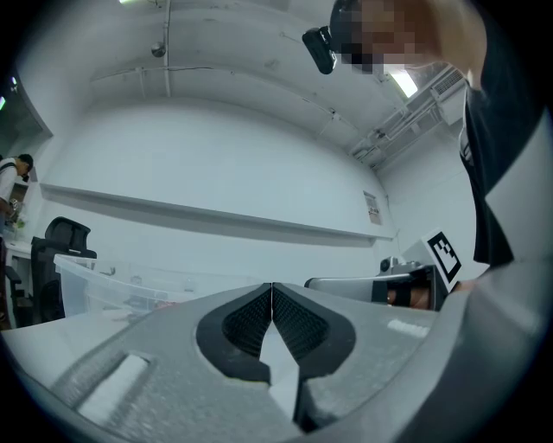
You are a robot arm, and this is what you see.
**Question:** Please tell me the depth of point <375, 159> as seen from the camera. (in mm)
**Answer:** 2210 mm

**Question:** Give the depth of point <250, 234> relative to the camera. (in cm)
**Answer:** 117.1 cm

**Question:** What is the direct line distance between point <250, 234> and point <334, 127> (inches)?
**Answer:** 83.6 in

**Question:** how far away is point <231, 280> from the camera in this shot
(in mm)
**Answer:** 605 mm

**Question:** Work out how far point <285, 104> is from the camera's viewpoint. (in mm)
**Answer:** 1497 mm

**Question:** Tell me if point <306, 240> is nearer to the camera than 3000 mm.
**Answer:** yes

